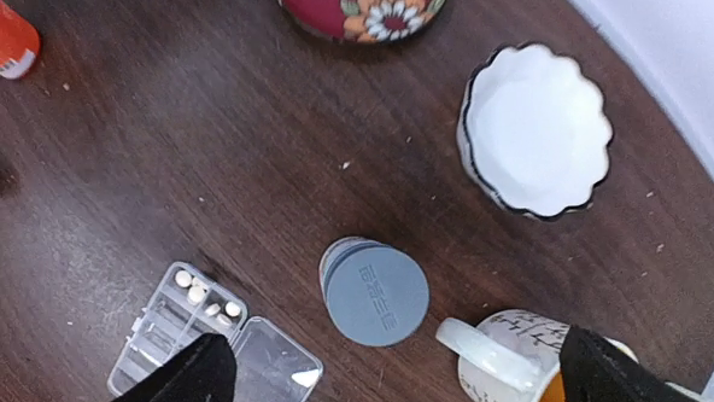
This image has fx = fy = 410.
If you push the white bowl seen at (534,127) toward the centre of the photo, on which side of it are you, right or left?
right

If only the left half of the picture were kept, would the white bowl seen at (534,127) be cropped out?
yes

